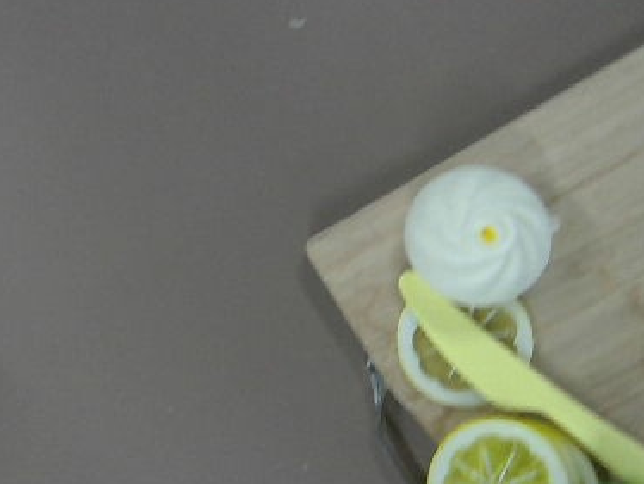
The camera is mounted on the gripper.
Looking through the camera, the point at column 81, row 102 is about 38 centimetres away.
The photo places the point at column 30, row 164 at a depth of 39 centimetres.
The point at column 340, row 441 and the point at column 30, row 164 are 20 centimetres apart.
The point at column 303, row 476 is at a depth of 38 centimetres.
The distance separating the point at column 303, row 476 and the point at column 507, row 121 is roughly 19 centimetres.
distance from the point at column 362, row 429 to the point at column 81, row 102 is roughly 21 centimetres
From the viewpoint of this photo, the point at column 47, row 333 is 39 centimetres away.
